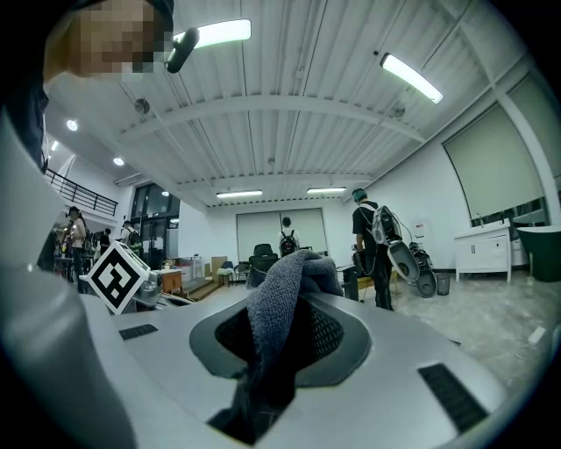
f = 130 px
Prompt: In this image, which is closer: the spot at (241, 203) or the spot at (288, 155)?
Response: spot at (288, 155)

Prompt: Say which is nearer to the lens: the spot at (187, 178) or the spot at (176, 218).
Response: spot at (187, 178)

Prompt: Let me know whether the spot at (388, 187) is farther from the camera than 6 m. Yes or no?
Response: No.

